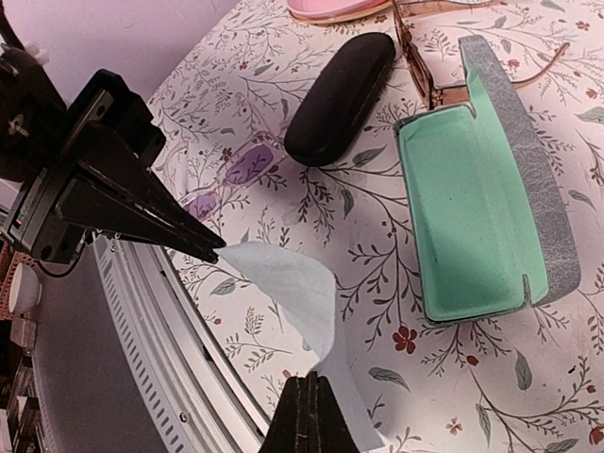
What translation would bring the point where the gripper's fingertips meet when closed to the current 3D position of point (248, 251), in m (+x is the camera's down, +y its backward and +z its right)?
(-0.041, -0.042, -0.025)

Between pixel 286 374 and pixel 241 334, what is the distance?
5.6cm

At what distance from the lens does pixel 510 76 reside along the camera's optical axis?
22.3 centimetres

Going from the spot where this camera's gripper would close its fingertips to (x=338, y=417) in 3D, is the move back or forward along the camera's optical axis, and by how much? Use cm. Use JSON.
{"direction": "back", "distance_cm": 2.5}

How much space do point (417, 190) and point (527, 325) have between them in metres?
0.125

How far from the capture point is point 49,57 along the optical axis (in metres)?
0.441

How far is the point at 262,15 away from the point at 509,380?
1.943 feet

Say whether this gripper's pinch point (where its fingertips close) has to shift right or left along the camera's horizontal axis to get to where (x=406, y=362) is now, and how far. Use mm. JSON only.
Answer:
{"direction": "right", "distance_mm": 67}

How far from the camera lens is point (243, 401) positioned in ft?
0.783

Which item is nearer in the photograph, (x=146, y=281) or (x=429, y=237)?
(x=429, y=237)

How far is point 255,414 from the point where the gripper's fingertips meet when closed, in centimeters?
17.5

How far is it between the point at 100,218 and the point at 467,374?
22.2cm

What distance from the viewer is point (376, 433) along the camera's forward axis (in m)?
0.181

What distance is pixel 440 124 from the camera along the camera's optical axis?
0.775ft

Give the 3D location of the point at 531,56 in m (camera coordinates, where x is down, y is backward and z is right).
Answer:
(-0.155, -0.216, 0.210)

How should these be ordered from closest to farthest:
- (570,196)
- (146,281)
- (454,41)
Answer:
(570,196) < (454,41) < (146,281)

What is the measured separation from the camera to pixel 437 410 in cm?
17.1

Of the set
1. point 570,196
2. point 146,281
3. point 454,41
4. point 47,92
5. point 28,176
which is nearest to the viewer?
point 47,92

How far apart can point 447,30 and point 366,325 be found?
0.300 m

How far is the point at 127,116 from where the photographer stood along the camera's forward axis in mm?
158

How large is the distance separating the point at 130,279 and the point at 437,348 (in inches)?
14.14

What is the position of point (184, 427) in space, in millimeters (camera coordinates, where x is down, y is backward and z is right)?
(195, -253, -114)

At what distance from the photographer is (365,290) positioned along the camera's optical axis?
0.226 m

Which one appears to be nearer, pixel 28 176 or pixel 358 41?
pixel 28 176

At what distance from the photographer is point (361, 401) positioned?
0.196 meters

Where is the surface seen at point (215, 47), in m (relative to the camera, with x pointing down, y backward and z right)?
(-0.320, -0.508, -0.159)

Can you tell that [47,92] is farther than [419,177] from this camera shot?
No
